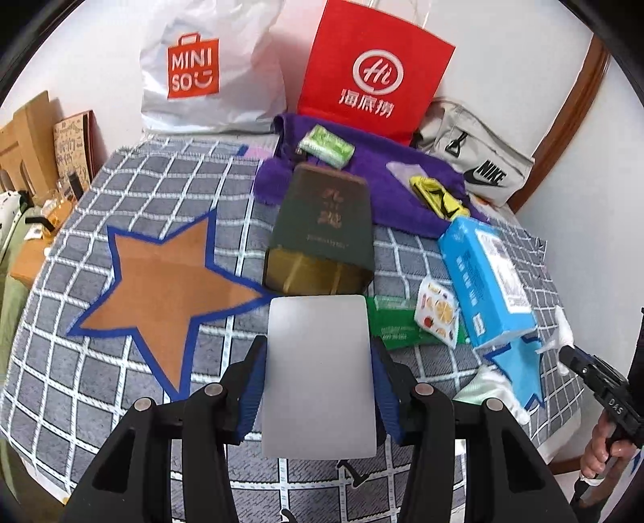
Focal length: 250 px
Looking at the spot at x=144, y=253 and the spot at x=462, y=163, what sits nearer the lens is the spot at x=144, y=253.
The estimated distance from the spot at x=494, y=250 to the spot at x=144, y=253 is 39.2 cm.
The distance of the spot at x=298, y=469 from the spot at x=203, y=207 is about 26.5 cm.
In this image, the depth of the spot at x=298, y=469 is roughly 13.8 cm.
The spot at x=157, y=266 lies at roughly 19.3 cm from the camera.
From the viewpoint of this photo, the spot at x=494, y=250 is 25.1 cm away.
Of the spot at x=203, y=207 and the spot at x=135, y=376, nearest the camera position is the spot at x=135, y=376.
